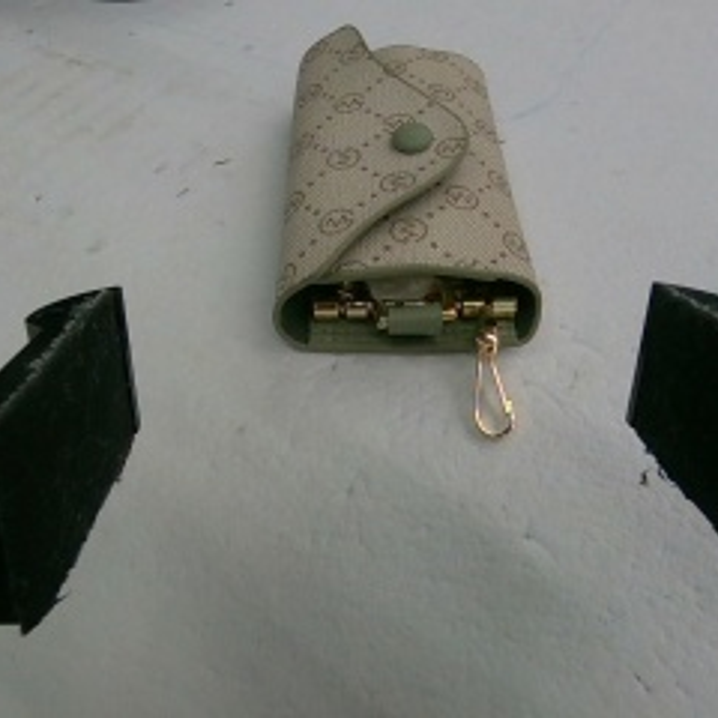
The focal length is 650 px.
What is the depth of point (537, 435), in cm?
14.5
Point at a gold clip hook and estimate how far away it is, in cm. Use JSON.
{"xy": [489, 339], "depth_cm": 15.4}
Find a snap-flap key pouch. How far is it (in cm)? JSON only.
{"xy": [405, 264], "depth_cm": 14.3}
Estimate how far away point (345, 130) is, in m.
0.17
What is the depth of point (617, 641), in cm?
11.8
